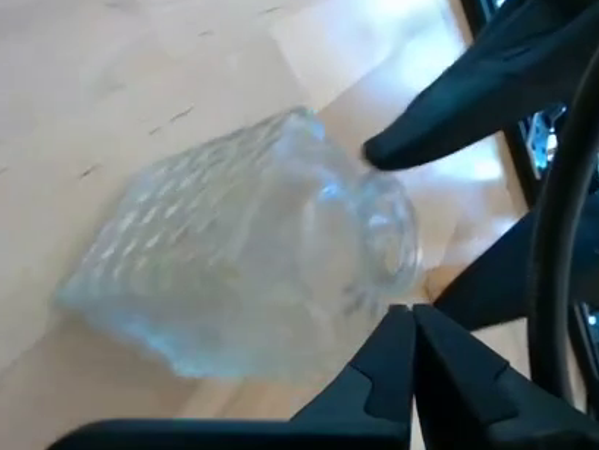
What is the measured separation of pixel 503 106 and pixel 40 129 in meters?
0.125

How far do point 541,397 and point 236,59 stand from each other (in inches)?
7.28

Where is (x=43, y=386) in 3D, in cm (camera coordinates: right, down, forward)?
(-6.5, 4.2, 13.0)

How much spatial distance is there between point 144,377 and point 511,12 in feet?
0.500

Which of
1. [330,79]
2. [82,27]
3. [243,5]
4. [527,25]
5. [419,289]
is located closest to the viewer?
[527,25]

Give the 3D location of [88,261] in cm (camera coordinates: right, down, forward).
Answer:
(-6.0, 1.1, 14.5)

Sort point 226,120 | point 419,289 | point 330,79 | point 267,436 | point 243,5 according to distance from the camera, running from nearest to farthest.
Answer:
point 267,436 → point 226,120 → point 243,5 → point 330,79 → point 419,289

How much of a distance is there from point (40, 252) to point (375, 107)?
0.215 meters

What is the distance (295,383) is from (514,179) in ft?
1.461

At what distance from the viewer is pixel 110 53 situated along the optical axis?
0.536 ft

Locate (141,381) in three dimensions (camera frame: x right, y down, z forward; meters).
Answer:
(-0.048, 0.048, 0.150)

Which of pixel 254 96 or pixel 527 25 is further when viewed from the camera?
pixel 254 96

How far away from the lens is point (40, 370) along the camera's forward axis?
13.1 cm

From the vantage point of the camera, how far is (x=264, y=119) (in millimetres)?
214

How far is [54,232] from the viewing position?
140mm

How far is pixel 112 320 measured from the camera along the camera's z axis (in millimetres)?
146

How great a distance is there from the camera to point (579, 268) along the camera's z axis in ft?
0.436

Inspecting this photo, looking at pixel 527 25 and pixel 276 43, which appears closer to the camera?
pixel 527 25

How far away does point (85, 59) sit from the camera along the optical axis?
0.513 feet

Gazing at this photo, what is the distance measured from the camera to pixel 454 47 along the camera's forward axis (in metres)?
0.439

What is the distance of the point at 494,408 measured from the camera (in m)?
0.058

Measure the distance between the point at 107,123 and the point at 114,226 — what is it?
0.108 ft

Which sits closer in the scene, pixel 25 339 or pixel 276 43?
pixel 25 339
